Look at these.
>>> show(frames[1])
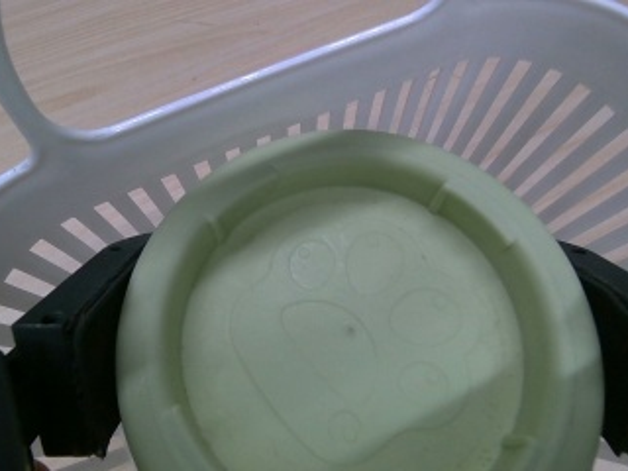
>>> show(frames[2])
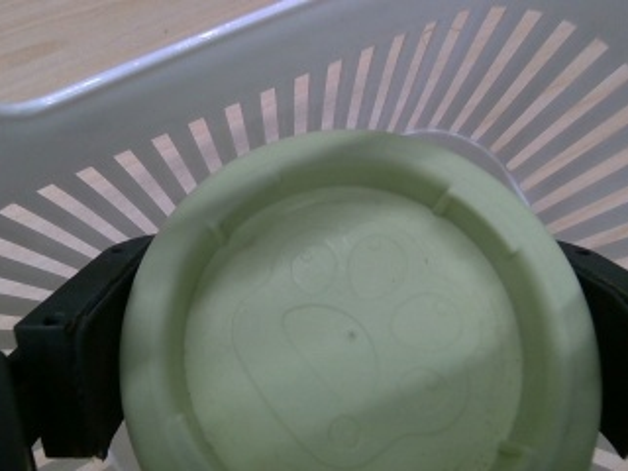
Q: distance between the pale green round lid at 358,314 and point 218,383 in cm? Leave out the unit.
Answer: 2.5
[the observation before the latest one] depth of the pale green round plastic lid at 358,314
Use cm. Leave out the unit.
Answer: 7.2
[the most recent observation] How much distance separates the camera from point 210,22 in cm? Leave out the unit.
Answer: 19.3
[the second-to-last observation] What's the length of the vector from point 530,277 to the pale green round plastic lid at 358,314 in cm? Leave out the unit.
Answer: 2.9
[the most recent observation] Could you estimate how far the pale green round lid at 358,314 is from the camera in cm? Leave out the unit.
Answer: 7.2
